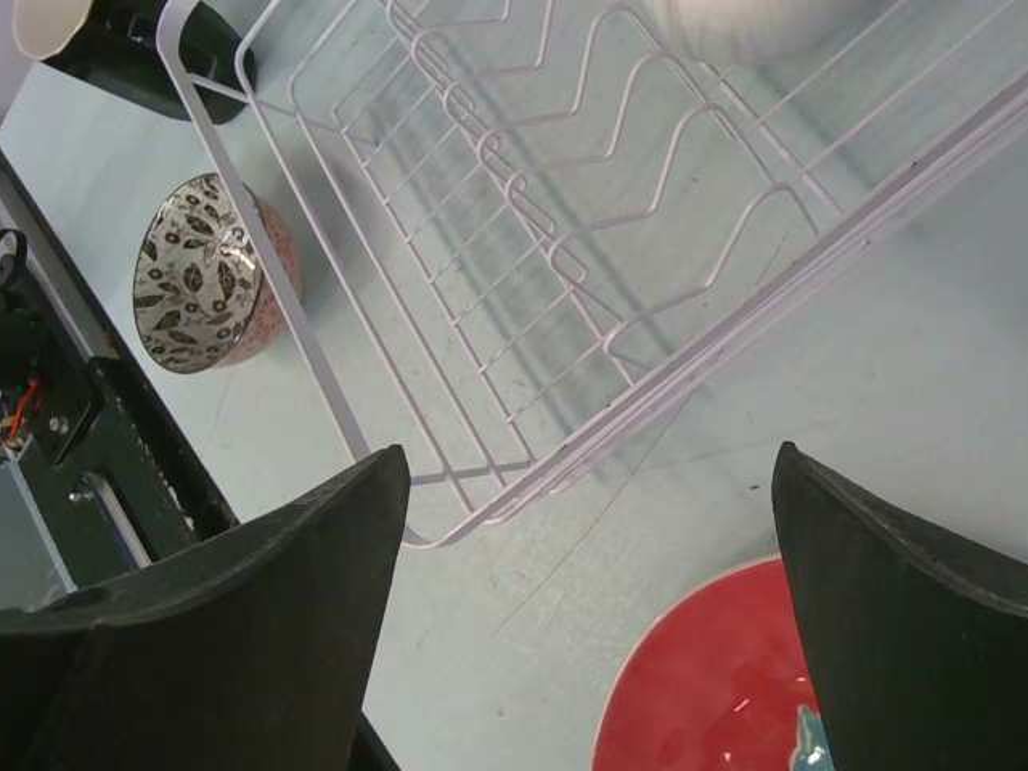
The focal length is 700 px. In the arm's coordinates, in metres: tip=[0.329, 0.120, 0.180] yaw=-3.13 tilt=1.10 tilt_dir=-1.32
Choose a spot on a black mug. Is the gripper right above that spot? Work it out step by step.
Black mug: at (85, 36)
Spot straight below the gripper: (756, 478)
Gap right in the picture ≈ -0.337 m
Gap up in the picture ≈ 0.243 m
Picture right, in the arm's axes = (cos(yaw), sin(yaw)) = (cos(-3.13), sin(-3.13)) = (-1.000, -0.012)
Picture up, in the arm's axes = (-sin(yaw), cos(yaw)) = (0.012, -1.000)
Move = gap right * picture right + gap up * picture up = -0.337 * (-1.000, -0.012) + 0.243 * (0.012, -1.000) = (0.340, -0.239) m
Target = tip + move = (0.329, 0.120) + (0.340, -0.239) = (0.669, -0.119) m
Distance to move = sqrt(0.340^2 + (-0.239)^2) = 0.416 m
Lined up (within 0.02 m)? 0.416 >= 0.02, so no
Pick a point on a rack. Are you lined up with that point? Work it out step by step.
Rack: at (582, 199)
Spot straight below the gripper: (756, 478)
Gap right in the picture ≈ -0.083 m
Gap up in the picture ≈ 0.142 m
Picture right, in the arm's axes = (cos(yaw), sin(yaw)) = (cos(-3.13), sin(-3.13)) = (-1.000, -0.012)
Picture up, in the arm's axes = (-sin(yaw), cos(yaw)) = (0.012, -1.000)
Move = gap right * picture right + gap up * picture up = -0.083 * (-1.000, -0.012) + 0.142 * (0.012, -1.000) = (0.085, -0.141) m
Target = tip + move = (0.329, 0.120) + (0.085, -0.141) = (0.414, -0.021) m
Distance to move = sqrt(0.085^2 + (-0.141)^2) = 0.165 m
Lined up (within 0.02 m)? 0.165 >= 0.02, so no
